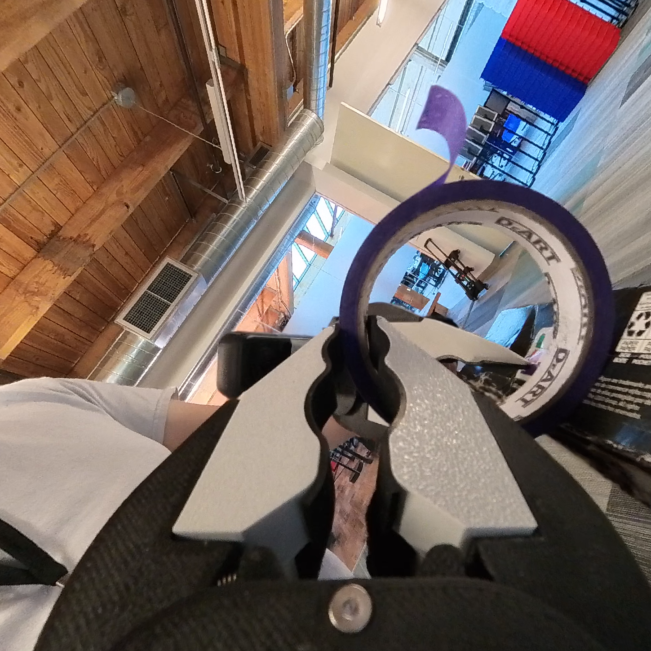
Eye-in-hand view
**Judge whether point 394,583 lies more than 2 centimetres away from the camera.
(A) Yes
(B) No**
A

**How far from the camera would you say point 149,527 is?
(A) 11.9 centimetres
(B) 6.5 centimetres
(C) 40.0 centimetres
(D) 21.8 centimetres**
B

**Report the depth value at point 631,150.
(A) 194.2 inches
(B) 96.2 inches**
B

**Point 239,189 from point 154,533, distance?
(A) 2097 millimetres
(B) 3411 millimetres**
B

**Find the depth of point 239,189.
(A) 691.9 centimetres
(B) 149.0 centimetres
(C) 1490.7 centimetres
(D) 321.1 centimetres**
D

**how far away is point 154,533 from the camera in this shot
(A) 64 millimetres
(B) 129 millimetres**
A

